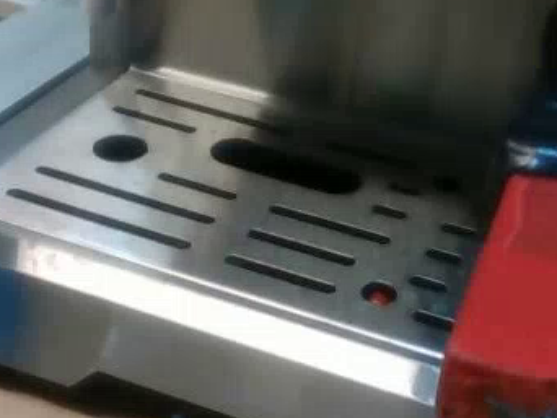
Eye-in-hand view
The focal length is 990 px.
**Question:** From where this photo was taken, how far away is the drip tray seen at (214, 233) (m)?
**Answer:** Roughly 0.317 m.

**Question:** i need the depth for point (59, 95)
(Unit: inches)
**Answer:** I'd say 15.8 in.

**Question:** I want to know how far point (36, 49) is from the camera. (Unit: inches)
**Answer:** The camera is 17.1 in from point (36, 49).

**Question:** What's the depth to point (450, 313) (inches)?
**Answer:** Approximately 11.3 in.

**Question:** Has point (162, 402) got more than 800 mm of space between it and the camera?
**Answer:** no

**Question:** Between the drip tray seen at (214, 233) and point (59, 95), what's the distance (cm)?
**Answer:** My estimate is 11.7 cm.

